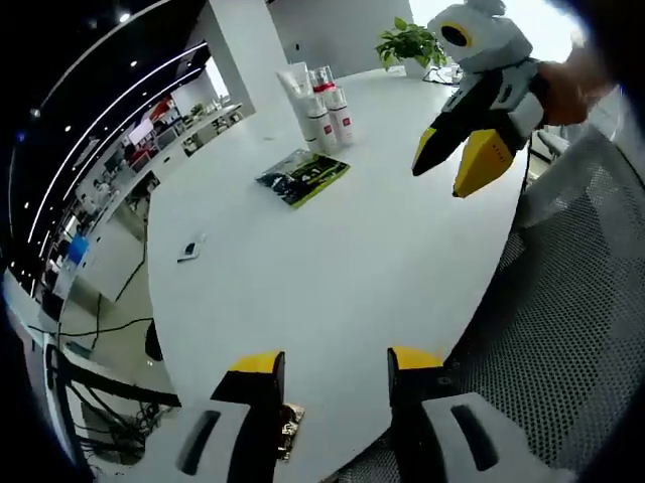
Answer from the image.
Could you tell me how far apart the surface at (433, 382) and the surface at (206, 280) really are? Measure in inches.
11.4
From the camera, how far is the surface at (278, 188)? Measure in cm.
32.7
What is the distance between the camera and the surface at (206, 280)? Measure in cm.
25.7
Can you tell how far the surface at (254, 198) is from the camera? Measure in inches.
13.3
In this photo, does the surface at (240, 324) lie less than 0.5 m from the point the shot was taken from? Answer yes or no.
yes
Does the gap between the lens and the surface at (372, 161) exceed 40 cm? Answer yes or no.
no
